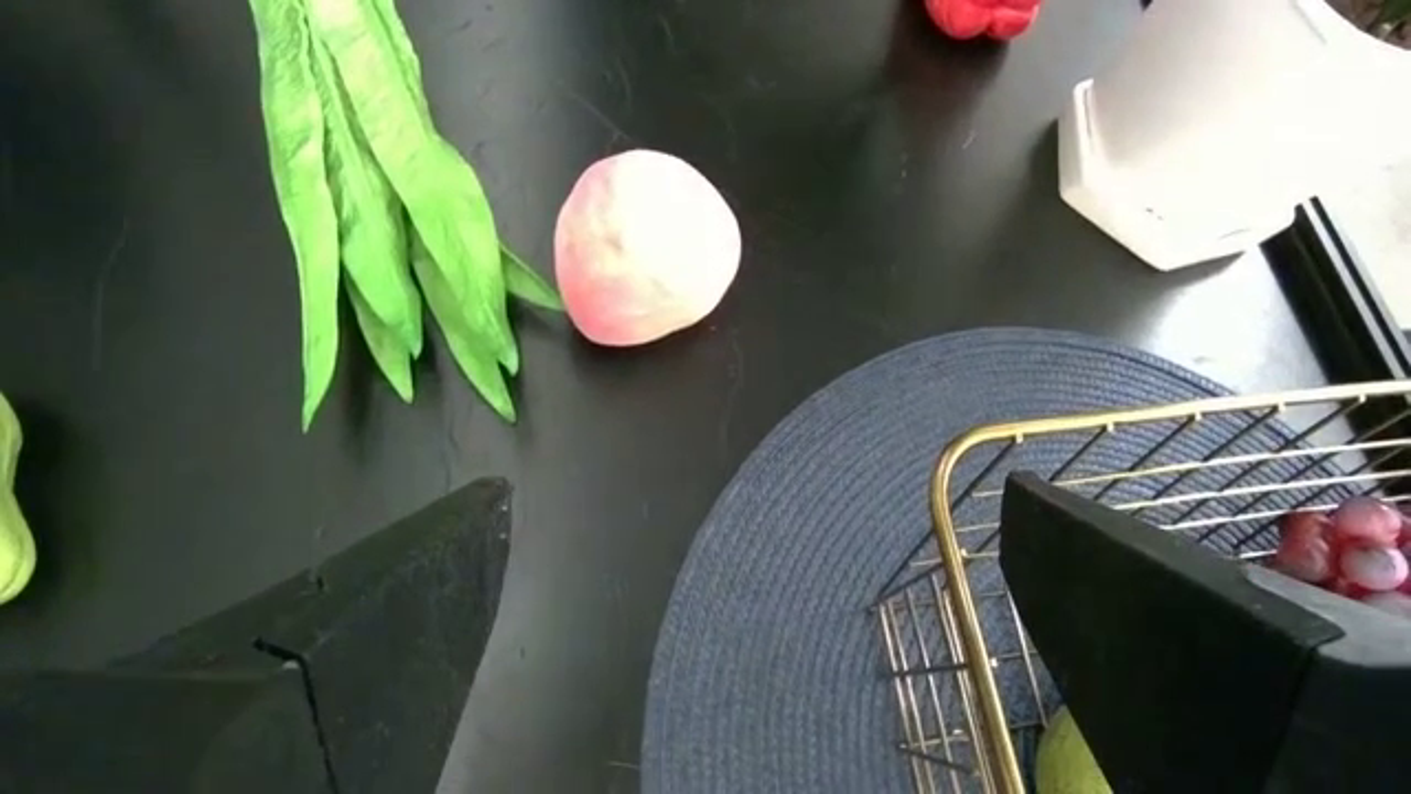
By my estimate, the peach at (649,228) is 0.271 meters from the camera.
The peach at (649,228) measures 0.074 meters across.
